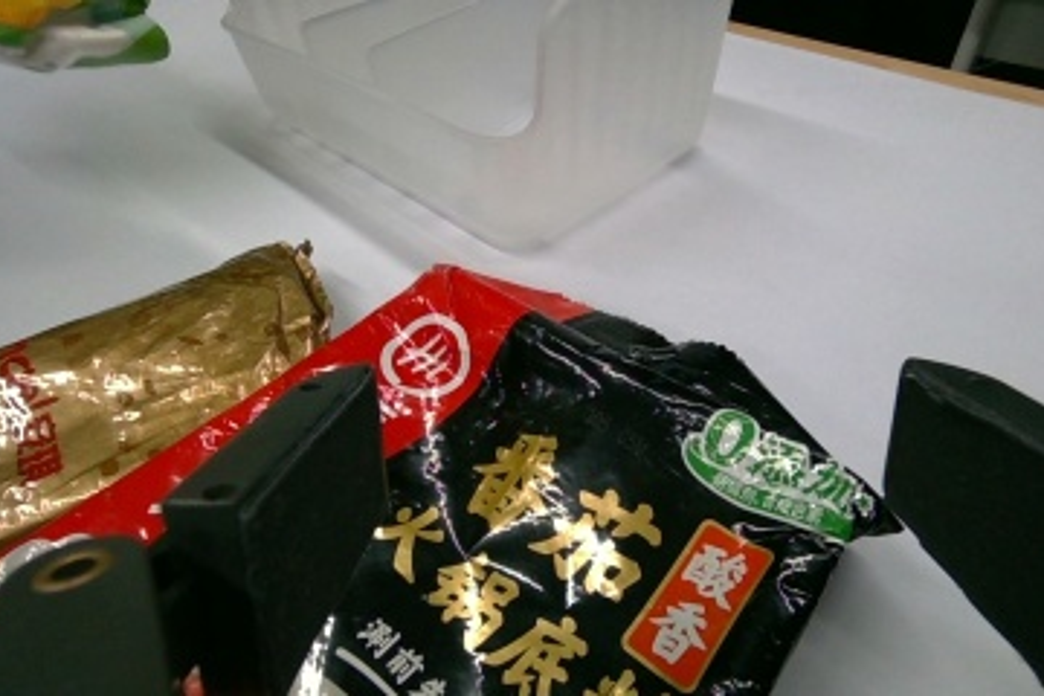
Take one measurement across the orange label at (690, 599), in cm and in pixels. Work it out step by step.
Actual span ≈ 1.5 cm
Edges: (663, 582), (732, 625)
Span in pixels = √((732 - 663)² + (625 - 582)²) = 81 px
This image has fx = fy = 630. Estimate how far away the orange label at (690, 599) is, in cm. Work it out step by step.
Depth = focal length × actual span / span in pixels = 630 × 1.5 / 81 = 11.7 cm
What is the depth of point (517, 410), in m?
0.161
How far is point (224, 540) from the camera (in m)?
0.061
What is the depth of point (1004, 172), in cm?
28.6
